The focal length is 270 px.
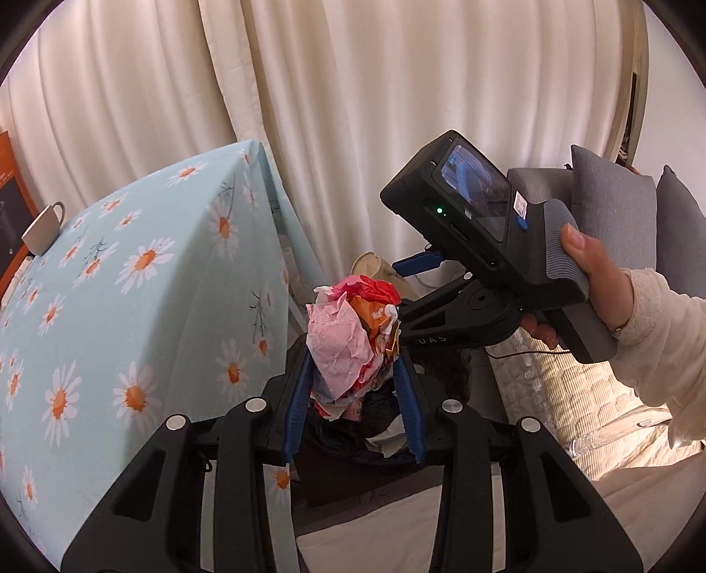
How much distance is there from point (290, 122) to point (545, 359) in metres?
0.770

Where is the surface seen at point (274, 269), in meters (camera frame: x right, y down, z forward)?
(-0.114, -0.026, 0.389)

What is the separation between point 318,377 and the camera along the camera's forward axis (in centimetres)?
10.6

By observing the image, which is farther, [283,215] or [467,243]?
[283,215]

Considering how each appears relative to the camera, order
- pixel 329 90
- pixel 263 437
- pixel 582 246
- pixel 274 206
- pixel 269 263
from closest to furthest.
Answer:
1. pixel 263 437
2. pixel 582 246
3. pixel 269 263
4. pixel 274 206
5. pixel 329 90

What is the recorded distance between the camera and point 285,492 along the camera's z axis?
0.223 m

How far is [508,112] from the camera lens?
0.547m

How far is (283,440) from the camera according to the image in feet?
0.216

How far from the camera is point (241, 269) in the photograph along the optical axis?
0.869ft

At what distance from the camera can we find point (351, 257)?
94.9 centimetres

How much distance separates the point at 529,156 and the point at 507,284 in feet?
2.643

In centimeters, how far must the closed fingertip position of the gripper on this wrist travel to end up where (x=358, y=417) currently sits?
37.5

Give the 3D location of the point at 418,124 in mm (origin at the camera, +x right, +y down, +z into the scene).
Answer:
(175, -429, 614)

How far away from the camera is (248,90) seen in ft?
1.565

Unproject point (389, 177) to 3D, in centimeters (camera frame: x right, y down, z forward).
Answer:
(10.7, -31.6, 73.5)

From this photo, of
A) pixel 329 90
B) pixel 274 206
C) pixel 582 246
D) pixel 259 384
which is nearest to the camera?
pixel 582 246

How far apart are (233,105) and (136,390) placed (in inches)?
26.18

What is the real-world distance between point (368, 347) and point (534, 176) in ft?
1.919

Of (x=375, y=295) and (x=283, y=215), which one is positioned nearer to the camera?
(x=375, y=295)

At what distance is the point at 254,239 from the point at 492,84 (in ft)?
2.318

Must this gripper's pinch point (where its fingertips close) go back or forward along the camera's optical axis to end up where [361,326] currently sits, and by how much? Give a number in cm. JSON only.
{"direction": "back", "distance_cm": 2.0}

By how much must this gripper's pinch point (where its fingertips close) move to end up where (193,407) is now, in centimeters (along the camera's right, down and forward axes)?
(-10.1, 4.3, 1.0)

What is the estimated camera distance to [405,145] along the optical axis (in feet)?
2.169

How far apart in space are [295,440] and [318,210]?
0.760m

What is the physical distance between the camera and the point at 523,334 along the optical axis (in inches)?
19.83

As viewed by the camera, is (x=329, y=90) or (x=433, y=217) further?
(x=329, y=90)

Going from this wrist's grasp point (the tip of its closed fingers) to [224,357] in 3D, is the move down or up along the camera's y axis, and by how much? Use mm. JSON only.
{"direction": "down", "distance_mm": 23}
